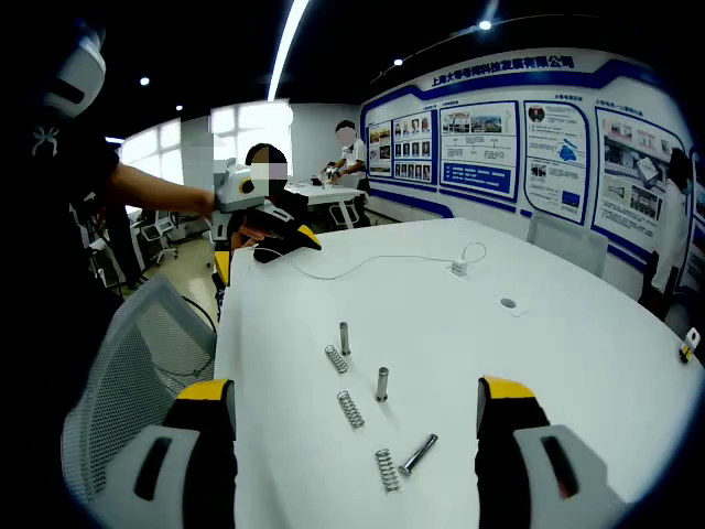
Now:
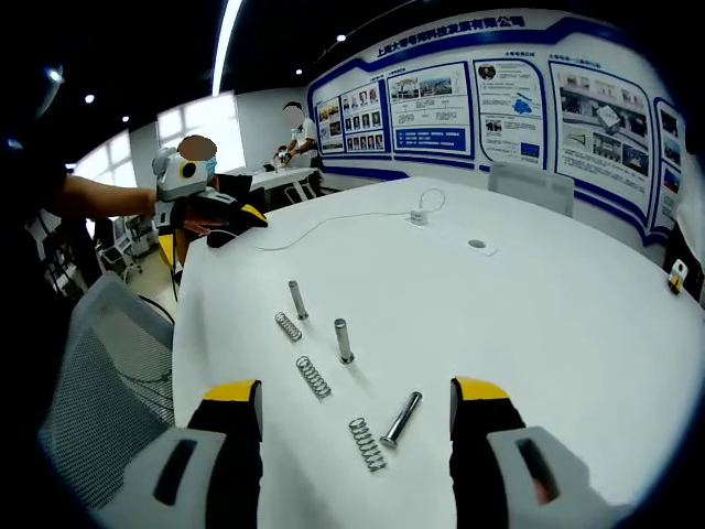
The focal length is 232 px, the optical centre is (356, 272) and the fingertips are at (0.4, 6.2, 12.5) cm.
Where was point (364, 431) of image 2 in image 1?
[386, 459]
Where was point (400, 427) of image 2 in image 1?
[416, 460]
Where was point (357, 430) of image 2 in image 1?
[381, 458]
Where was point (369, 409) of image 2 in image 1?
[393, 442]
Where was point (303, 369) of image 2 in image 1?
[343, 401]
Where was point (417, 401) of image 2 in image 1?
[433, 441]
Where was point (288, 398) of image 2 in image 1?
[325, 425]
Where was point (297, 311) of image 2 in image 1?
[342, 347]
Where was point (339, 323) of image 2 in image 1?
[383, 371]
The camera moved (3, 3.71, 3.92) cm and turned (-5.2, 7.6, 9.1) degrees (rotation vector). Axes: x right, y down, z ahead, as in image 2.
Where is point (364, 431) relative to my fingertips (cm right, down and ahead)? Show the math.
In image 1: (386, 459)
Lens distortion: too large to triangulate
Depth by eye ≈ 17.0 cm
Right of the camera ≈ 0.7 cm
Down from the camera ≈ 14.1 cm
From the fingertips = (right, down, depth) − fingertips = (0.7, 14.1, 17.0) − (0.4, 6.2, 12.5) = (0.3, 7.9, 4.5) cm
Between the fingers? no
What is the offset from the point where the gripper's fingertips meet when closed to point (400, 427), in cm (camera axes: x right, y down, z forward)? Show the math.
In image 1: (416, 460)
Lens distortion: too large to triangulate
Depth by eye ≈ 16.5 cm
Right of the camera ≈ 3.8 cm
Down from the camera ≈ 13.3 cm
From the fingertips = (right, down, depth) − fingertips = (3.8, 13.3, 16.5) − (0.4, 6.2, 12.5) = (3.4, 7.1, 4.0) cm
Between the fingers? no
